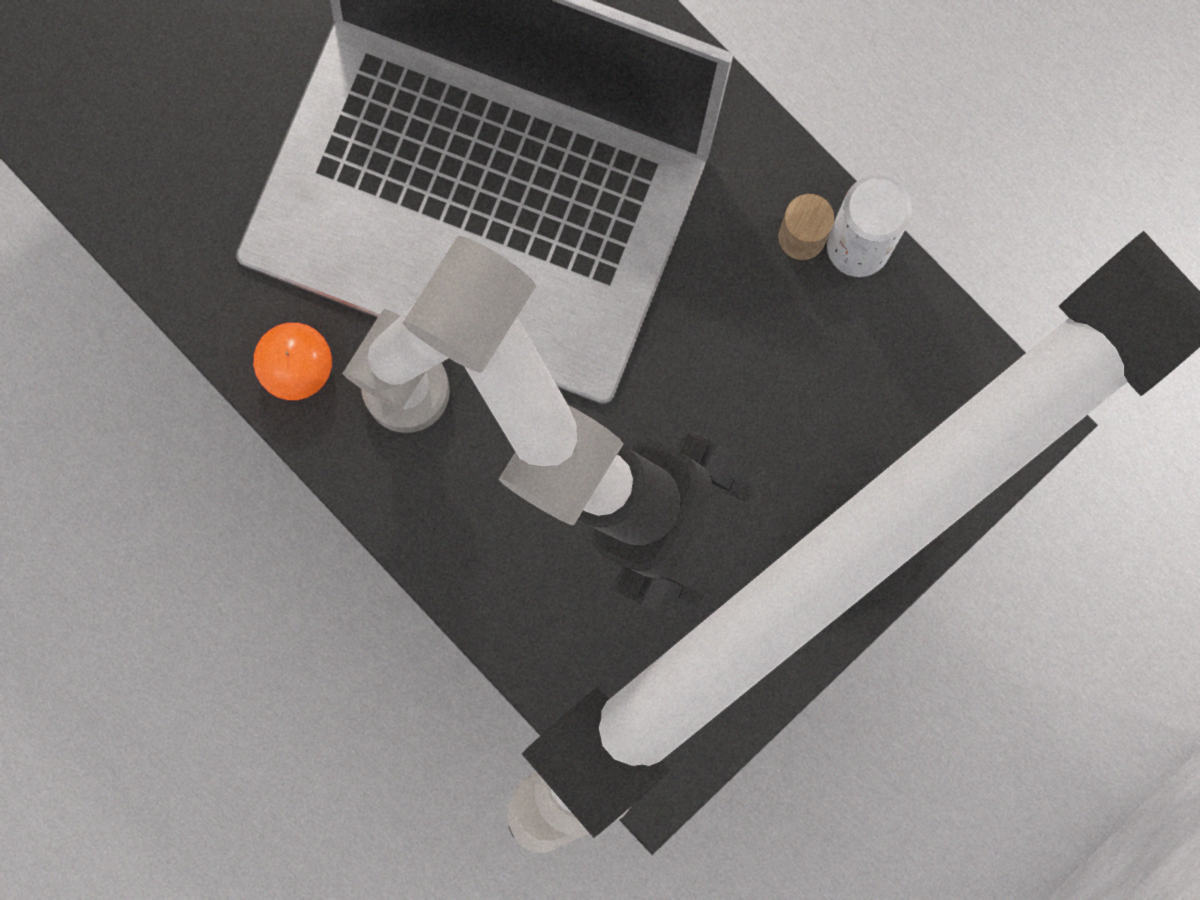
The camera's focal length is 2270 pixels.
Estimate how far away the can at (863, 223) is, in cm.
174.6
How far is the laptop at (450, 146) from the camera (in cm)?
190.0
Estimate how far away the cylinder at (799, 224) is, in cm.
184.4
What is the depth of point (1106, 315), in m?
1.287
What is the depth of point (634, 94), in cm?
181.7
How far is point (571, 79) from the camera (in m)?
1.836
